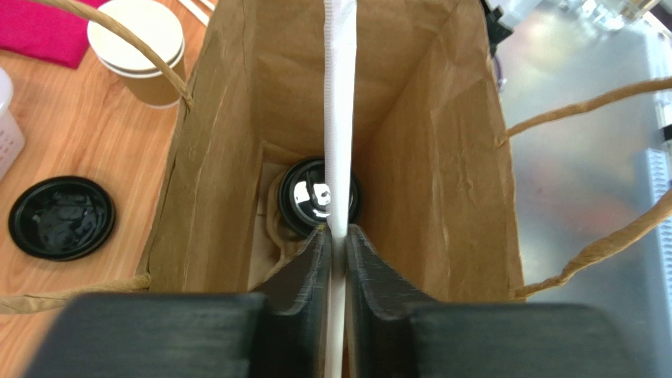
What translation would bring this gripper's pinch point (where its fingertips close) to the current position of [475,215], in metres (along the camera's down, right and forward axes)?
(-0.005, 0.081, 0.053)

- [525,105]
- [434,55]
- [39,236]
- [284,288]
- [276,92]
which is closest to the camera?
[284,288]

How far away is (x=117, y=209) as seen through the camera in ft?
1.30

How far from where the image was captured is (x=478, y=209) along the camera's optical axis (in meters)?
0.20

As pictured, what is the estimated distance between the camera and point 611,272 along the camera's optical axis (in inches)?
20.80

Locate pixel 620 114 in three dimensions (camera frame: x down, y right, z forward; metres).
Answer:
(-0.146, 0.524, 0.631)

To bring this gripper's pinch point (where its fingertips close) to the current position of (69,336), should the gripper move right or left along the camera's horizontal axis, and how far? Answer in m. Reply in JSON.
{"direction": "left", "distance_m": 0.024}

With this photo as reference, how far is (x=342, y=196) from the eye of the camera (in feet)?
0.43

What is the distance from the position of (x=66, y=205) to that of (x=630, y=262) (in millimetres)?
789

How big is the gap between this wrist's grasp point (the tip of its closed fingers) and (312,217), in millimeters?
228

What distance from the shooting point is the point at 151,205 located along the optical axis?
40.9 cm

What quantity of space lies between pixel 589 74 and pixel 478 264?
0.65 meters

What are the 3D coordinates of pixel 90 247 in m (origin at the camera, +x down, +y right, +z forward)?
(0.058, -0.261, 0.351)

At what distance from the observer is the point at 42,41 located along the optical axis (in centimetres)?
41.6

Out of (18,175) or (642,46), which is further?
(642,46)

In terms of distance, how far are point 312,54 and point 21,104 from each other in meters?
0.38

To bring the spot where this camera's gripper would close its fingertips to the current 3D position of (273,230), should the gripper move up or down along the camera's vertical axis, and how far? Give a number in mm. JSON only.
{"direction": "down", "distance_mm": 30}

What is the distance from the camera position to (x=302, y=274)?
0.300 feet

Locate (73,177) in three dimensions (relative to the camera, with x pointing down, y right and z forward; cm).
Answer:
(-1.6, -29.0, 36.6)

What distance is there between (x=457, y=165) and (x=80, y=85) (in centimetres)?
46.9

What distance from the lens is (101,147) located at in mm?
412

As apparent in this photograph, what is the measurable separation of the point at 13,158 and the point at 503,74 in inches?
27.71

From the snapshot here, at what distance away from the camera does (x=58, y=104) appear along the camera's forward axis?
41.3cm

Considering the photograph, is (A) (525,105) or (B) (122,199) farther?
(A) (525,105)

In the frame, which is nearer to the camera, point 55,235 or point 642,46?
point 55,235

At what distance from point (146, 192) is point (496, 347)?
454 millimetres

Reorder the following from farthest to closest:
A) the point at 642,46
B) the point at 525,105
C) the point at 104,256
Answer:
the point at 642,46
the point at 525,105
the point at 104,256
